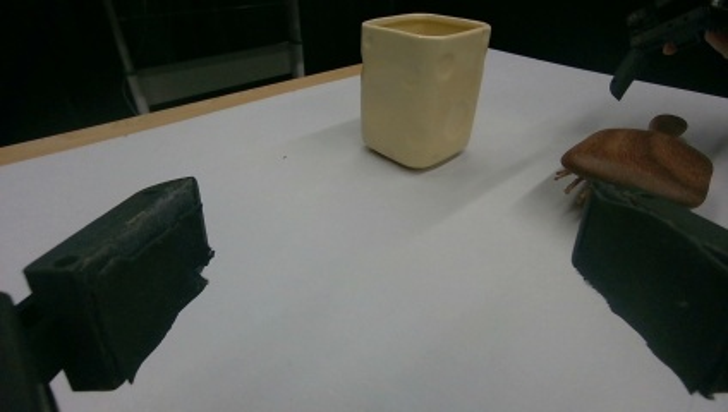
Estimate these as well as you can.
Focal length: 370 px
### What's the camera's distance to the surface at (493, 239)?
25.0 centimetres

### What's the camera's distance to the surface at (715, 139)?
37.3 centimetres

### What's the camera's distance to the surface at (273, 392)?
16.2 centimetres

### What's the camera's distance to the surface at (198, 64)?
156.0 centimetres

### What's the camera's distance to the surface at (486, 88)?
49.9 centimetres

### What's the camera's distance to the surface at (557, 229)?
26.0 centimetres

